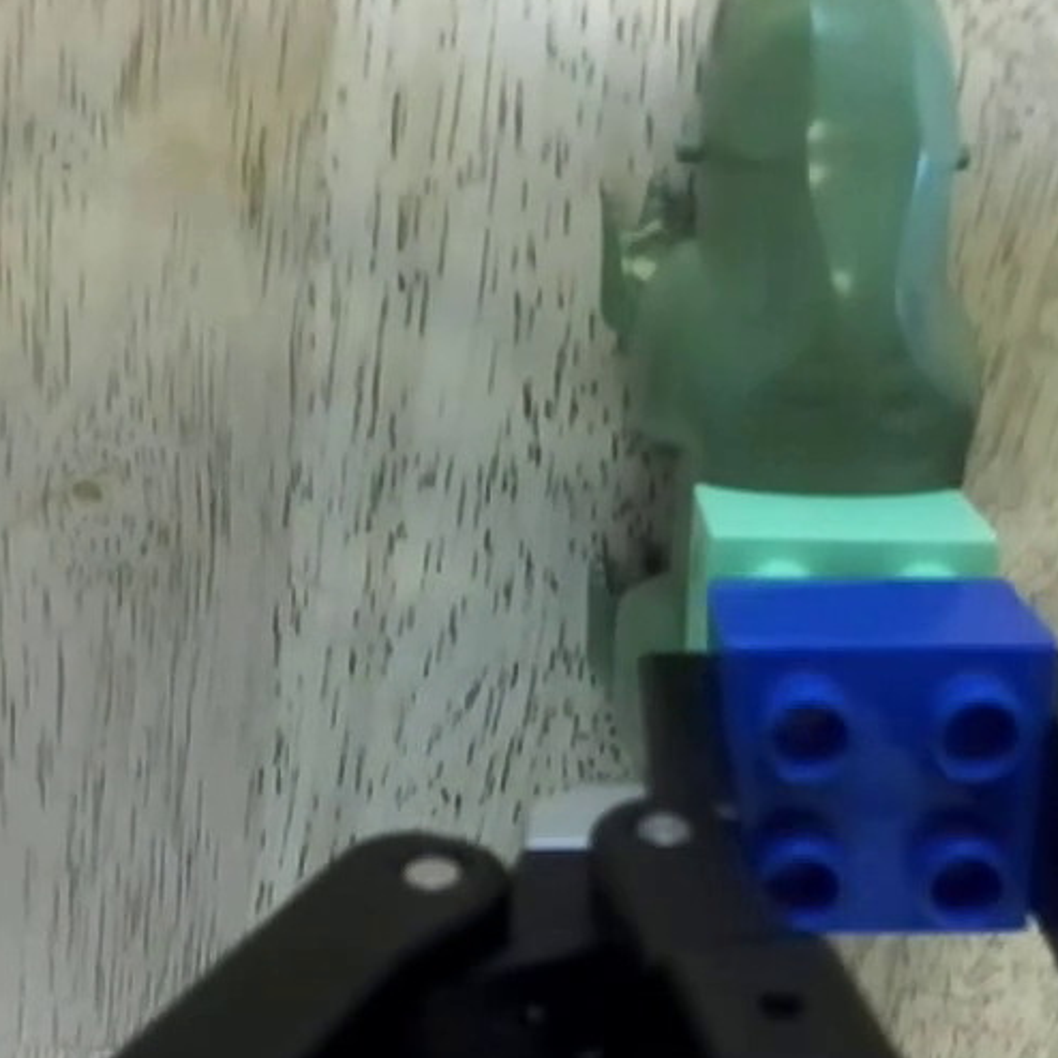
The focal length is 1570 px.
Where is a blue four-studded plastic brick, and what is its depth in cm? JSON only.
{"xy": [887, 675], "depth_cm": 14.7}
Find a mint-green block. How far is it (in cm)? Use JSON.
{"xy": [917, 536], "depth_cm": 17.4}
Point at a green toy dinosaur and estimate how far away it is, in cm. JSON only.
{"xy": [784, 311], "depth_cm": 17.9}
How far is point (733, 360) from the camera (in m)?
0.183
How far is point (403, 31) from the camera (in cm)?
21.1
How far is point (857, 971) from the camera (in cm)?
27.9
